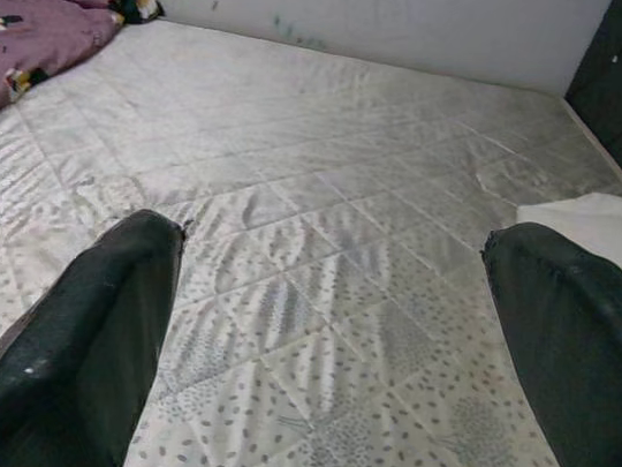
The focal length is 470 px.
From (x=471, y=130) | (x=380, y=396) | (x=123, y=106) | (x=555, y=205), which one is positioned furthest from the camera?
(x=471, y=130)

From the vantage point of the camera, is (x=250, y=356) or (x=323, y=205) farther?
(x=323, y=205)

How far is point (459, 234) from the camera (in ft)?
2.441

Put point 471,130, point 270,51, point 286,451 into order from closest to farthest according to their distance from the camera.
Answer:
1. point 286,451
2. point 471,130
3. point 270,51

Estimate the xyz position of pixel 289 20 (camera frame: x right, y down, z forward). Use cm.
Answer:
(-6.1, -60.7, 131.4)

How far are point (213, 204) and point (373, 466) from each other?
16.42 inches

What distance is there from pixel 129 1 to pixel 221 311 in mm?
1068

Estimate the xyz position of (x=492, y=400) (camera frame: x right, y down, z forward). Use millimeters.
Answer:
(195, 180, 518)

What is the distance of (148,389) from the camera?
0.282ft

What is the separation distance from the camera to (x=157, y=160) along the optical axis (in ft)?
2.511

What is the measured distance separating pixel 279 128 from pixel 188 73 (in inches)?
12.29

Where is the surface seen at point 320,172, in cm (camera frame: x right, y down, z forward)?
(1.7, -10.7, 81.9)

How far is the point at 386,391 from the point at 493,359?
0.149m

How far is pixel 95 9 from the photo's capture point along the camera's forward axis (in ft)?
3.896

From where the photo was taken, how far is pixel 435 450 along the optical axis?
1.514ft

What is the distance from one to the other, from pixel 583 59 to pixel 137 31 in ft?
3.881

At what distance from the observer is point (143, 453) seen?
0.413 meters

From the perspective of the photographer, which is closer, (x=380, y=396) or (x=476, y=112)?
(x=380, y=396)

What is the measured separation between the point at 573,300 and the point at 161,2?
1.512 m

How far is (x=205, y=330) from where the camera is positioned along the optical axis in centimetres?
52.2

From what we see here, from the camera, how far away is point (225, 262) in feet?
1.997

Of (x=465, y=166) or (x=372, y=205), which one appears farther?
(x=465, y=166)

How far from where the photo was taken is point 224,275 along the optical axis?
23.31 inches
